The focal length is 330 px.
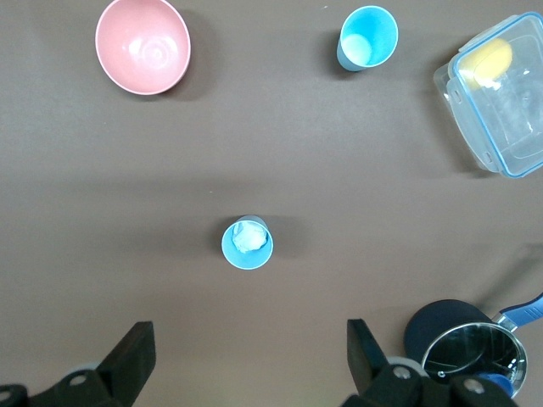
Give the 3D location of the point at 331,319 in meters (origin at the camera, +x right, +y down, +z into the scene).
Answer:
(0.107, 0.211, 0.604)

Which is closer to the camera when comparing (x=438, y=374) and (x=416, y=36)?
(x=416, y=36)

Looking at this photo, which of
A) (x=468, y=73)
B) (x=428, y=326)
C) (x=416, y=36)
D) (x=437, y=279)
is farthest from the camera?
(x=437, y=279)

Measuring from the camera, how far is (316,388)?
25.01 inches

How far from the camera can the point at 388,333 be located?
610mm

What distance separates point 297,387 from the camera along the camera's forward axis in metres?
0.635

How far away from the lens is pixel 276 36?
506 millimetres

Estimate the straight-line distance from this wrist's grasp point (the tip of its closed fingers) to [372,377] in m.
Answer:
0.068

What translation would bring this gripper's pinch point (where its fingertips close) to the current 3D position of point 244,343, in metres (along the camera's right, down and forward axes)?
(-0.043, 0.202, 0.451)

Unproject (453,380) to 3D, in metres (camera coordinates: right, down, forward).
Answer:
(0.055, 0.053, 0.099)

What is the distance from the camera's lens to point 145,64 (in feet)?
1.660

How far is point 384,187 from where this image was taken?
55.3 centimetres

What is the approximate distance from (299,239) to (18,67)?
1.749 feet

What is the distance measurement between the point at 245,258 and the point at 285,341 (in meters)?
0.204

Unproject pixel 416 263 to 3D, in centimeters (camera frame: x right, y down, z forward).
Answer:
(25.4, 10.4, 58.1)

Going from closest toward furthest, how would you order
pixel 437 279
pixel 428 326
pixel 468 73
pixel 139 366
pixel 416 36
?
pixel 139 366 < pixel 468 73 < pixel 416 36 < pixel 428 326 < pixel 437 279

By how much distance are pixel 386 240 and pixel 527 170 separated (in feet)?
0.751

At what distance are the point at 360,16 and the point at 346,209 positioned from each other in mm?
293

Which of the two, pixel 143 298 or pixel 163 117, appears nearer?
pixel 163 117

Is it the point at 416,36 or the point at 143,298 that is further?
the point at 143,298

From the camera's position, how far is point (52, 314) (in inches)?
23.80

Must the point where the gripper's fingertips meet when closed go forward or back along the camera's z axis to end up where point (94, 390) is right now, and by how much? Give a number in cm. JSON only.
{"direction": "back", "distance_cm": 6.6}

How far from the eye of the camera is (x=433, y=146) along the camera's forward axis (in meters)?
0.539

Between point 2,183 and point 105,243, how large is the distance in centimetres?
19.8

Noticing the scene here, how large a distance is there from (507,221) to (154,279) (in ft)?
2.065

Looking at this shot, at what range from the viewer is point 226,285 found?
59.1cm

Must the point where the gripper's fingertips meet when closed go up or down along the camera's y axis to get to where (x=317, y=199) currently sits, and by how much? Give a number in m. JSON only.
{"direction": "up", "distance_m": 0.068}
